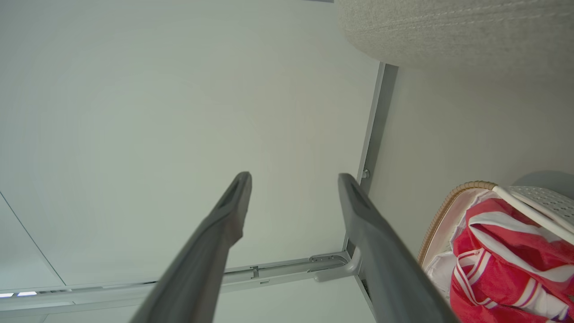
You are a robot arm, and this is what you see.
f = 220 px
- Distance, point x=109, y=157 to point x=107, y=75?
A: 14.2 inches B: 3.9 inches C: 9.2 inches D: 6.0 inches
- C
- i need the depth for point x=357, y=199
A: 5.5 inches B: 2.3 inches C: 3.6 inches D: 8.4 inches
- C
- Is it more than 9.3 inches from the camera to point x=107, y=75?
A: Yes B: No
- A
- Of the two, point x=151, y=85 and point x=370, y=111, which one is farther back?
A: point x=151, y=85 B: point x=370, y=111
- B
